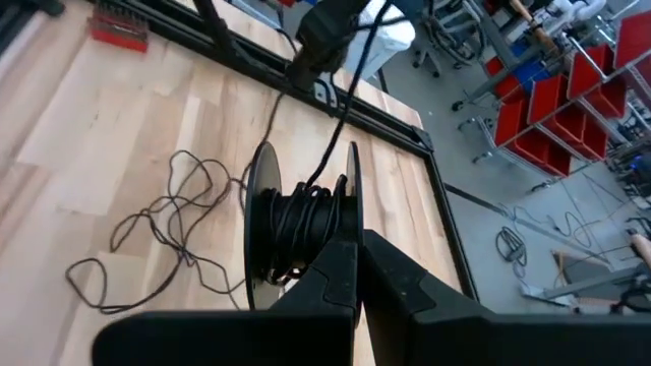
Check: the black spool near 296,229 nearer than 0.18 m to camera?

Yes

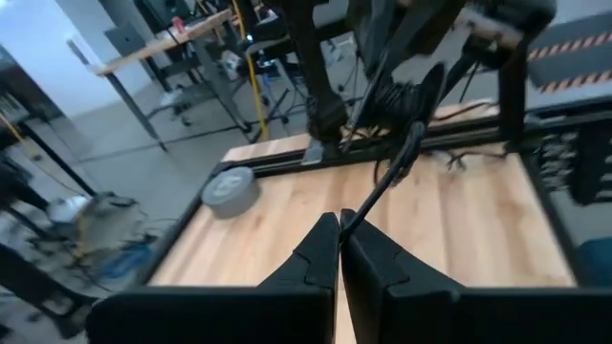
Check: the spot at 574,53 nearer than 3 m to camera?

Yes

